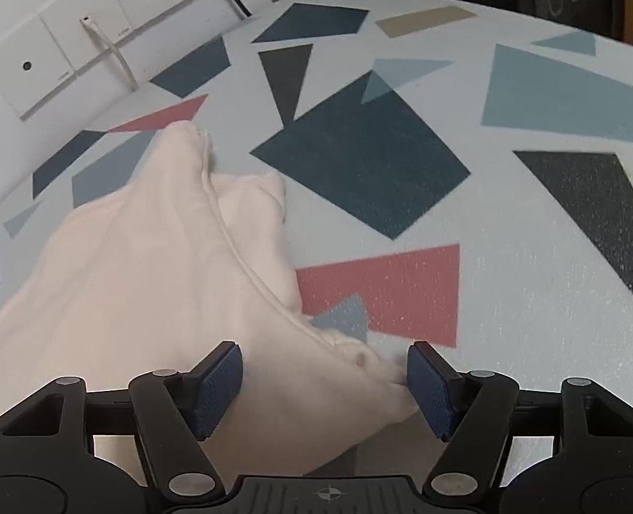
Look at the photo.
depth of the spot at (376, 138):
274 millimeters.
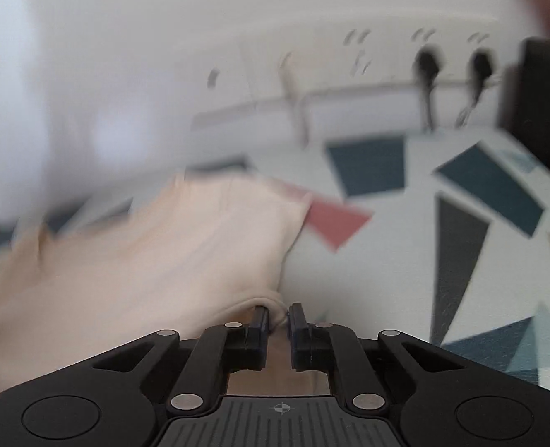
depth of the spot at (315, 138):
378 millimeters.
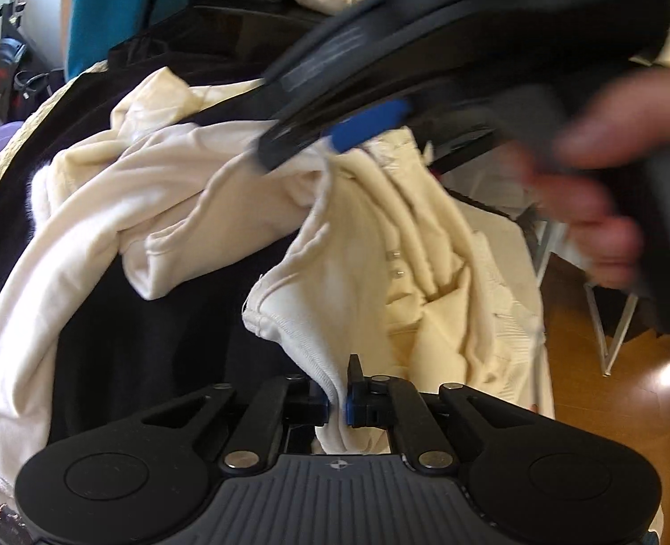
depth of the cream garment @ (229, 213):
191 millimeters.
